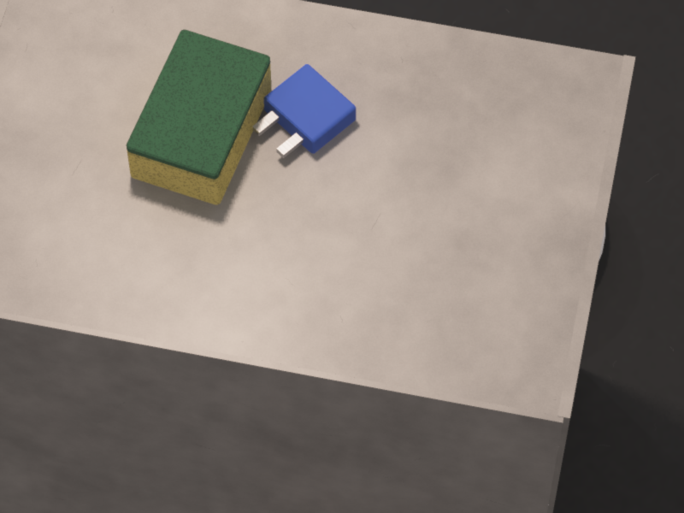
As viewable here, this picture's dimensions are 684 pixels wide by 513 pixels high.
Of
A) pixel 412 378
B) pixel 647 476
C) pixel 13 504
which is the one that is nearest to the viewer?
pixel 412 378

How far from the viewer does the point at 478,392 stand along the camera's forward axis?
59.97 inches

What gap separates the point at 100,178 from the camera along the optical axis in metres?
1.59

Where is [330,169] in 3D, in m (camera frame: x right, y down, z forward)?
(-0.007, -0.054, 1.596)

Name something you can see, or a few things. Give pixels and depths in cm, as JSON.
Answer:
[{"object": "sponge", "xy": [199, 116], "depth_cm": 157.0}]

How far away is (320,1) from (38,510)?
58.2 centimetres

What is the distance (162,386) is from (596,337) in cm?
54.9

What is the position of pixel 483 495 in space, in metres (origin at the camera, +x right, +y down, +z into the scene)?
(0.089, 0.150, 1.629)

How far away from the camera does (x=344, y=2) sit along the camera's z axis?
86.22 inches

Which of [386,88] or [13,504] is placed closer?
[386,88]

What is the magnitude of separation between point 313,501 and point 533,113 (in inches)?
11.65

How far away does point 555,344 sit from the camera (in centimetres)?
153.8

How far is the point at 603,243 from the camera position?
205.5 cm

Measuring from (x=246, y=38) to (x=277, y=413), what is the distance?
24.2 cm

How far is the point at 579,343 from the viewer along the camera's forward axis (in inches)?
60.57

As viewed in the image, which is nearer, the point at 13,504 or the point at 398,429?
the point at 398,429

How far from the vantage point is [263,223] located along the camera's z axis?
5.177 feet

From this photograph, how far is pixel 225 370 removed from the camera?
1547 millimetres
